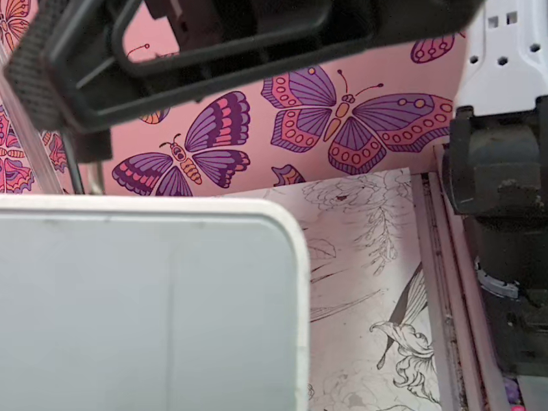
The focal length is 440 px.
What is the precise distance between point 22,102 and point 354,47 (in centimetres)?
8.1

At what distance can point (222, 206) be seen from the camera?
0.261ft

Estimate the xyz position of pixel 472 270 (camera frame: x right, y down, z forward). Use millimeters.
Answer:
(170, 55, 506)

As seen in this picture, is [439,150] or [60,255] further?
[439,150]

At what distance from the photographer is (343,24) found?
0.117m

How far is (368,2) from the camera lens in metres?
0.116

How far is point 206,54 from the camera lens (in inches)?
3.56

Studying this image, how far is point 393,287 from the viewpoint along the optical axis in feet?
1.683

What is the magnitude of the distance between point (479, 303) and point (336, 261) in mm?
141

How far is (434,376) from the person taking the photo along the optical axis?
0.415 meters

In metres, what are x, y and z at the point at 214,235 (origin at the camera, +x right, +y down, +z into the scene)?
(-0.011, 0.005, 0.079)

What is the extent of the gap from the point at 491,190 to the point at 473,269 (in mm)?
128

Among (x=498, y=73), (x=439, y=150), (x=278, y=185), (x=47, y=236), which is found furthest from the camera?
(x=278, y=185)

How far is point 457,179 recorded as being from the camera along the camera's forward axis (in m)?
0.409

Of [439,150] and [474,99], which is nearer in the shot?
[474,99]

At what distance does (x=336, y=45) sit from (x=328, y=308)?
408 millimetres

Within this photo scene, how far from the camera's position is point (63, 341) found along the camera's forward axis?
6.9 cm

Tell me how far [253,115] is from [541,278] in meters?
0.451

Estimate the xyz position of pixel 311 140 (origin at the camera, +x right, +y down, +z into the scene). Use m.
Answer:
(0.050, -0.101, 0.780)

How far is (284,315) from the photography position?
0.273 feet

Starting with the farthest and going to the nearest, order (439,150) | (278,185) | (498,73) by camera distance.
1. (278,185)
2. (439,150)
3. (498,73)

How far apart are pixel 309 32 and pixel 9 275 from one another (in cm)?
8.2

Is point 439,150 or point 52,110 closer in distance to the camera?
point 52,110
